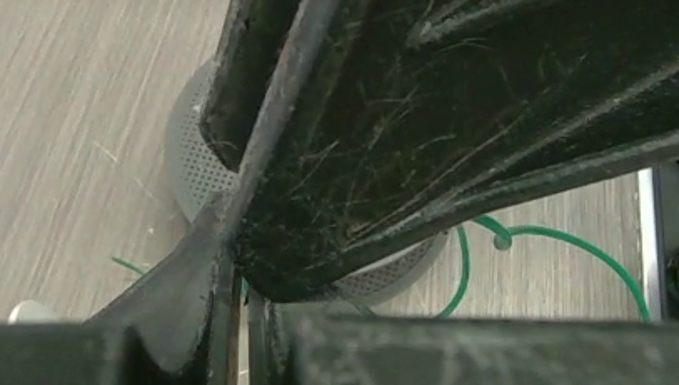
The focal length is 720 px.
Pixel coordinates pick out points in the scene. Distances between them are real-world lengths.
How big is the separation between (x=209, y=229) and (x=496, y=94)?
0.186ft

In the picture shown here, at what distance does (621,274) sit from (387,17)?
18.60 inches

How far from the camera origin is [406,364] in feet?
0.113

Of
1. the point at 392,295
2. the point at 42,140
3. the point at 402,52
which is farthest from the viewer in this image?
the point at 42,140

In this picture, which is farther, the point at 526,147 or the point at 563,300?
the point at 563,300

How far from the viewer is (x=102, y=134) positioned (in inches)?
21.74

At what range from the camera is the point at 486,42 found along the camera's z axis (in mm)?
77

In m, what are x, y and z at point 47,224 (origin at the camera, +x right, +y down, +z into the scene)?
(-0.216, 0.024, 0.514)

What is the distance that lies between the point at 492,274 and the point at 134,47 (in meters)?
0.341

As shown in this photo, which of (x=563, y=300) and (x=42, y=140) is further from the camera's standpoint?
(x=42, y=140)

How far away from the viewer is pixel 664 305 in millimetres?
488

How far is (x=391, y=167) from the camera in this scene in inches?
3.33

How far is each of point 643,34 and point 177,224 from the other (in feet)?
1.510

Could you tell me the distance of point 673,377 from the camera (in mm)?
36

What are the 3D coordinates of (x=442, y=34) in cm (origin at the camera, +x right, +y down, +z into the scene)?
(1.0, -1.6, 7.4)

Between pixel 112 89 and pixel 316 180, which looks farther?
pixel 112 89

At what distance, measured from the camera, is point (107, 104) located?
0.566m

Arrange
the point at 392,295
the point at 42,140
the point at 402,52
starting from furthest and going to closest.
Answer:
the point at 42,140, the point at 392,295, the point at 402,52

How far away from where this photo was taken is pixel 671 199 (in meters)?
0.521

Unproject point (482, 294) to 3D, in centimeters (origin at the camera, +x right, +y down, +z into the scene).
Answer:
(9.2, 6.5, 49.5)

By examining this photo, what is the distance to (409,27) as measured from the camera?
73 mm

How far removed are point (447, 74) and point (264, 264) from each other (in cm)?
3.9

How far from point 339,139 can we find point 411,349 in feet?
0.154
